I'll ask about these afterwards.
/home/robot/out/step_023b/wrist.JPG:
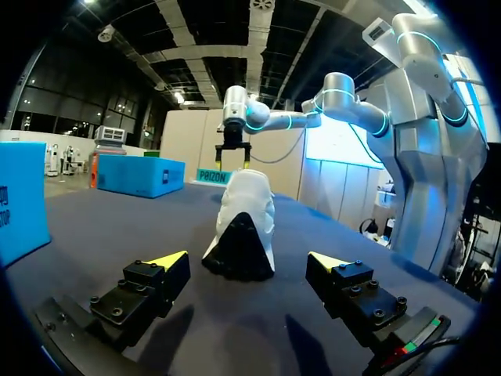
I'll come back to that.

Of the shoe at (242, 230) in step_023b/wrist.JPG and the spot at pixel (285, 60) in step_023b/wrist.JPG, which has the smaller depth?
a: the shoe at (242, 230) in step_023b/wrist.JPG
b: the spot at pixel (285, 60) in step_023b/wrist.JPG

a: the shoe at (242, 230) in step_023b/wrist.JPG

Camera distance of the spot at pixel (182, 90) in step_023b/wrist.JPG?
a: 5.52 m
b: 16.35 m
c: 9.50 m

a: 5.52 m

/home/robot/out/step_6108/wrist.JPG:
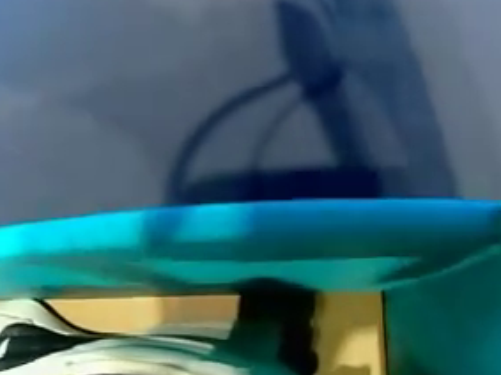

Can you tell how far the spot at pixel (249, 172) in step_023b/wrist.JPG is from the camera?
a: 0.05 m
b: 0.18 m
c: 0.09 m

b: 0.18 m

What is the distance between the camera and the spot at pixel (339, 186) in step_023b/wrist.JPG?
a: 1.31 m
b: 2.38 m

b: 2.38 m

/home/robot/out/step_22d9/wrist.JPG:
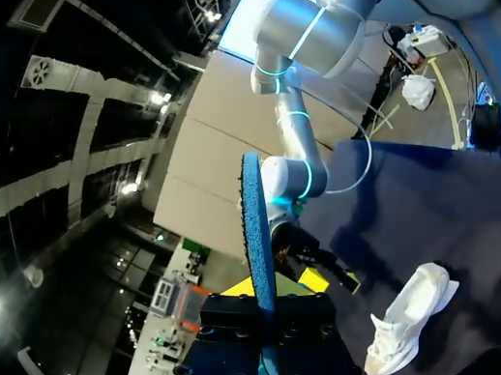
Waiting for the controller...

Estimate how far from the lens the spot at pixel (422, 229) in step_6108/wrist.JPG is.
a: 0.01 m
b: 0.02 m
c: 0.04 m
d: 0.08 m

d: 0.08 m

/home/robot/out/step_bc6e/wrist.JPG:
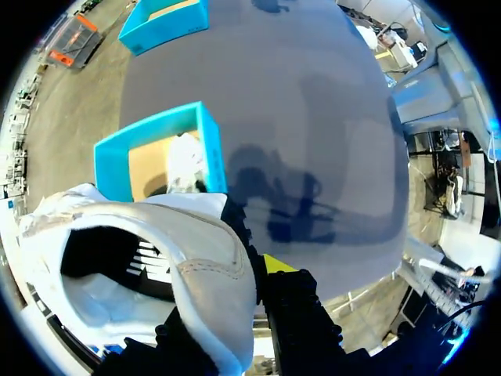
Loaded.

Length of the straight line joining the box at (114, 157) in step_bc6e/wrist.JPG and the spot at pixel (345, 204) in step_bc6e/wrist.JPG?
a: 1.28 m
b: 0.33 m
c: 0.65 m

c: 0.65 m

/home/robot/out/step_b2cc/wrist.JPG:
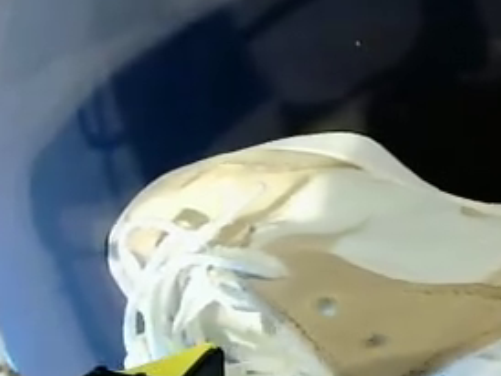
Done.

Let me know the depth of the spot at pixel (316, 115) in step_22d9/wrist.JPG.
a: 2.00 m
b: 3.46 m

a: 2.00 m

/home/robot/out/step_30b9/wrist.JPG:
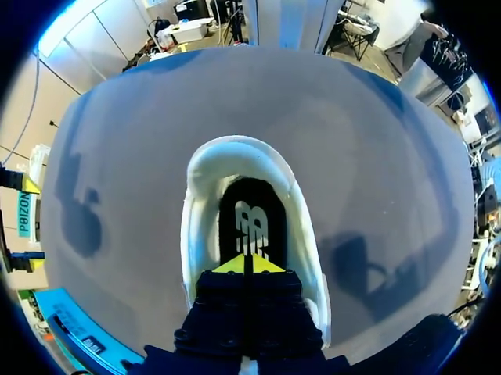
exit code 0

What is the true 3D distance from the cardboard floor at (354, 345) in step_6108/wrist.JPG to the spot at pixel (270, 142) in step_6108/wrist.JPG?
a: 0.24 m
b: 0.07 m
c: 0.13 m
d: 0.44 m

c: 0.13 m

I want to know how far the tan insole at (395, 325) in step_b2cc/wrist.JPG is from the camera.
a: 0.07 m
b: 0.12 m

a: 0.07 m

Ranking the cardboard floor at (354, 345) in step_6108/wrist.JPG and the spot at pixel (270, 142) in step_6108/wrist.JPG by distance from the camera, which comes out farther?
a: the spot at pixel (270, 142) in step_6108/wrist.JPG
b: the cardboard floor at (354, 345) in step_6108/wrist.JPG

a: the spot at pixel (270, 142) in step_6108/wrist.JPG

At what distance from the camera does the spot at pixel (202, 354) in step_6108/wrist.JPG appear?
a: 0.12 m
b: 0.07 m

a: 0.12 m

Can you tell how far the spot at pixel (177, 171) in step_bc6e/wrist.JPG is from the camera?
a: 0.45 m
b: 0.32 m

b: 0.32 m

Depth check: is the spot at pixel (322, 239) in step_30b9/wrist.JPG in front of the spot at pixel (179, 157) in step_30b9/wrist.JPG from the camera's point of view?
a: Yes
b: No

a: Yes

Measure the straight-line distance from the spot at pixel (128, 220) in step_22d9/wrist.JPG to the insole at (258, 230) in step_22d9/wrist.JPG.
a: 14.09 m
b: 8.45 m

b: 8.45 m

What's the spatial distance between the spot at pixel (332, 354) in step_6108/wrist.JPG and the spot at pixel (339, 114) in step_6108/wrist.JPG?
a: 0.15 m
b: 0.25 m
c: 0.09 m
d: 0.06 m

a: 0.15 m

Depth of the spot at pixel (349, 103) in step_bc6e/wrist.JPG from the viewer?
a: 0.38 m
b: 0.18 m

a: 0.38 m

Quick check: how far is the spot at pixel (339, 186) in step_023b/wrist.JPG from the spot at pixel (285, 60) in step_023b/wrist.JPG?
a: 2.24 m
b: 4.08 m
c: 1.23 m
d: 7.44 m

b: 4.08 m

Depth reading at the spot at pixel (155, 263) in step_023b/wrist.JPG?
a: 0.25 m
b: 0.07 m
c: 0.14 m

b: 0.07 m

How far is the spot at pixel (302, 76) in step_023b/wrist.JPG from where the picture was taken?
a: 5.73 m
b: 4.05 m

b: 4.05 m

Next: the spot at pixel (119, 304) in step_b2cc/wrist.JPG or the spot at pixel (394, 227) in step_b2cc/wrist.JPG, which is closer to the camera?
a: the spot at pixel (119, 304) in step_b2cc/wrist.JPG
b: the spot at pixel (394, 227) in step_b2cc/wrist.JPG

b: the spot at pixel (394, 227) in step_b2cc/wrist.JPG

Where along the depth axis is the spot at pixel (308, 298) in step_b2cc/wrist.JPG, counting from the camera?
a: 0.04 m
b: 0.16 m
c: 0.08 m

c: 0.08 m

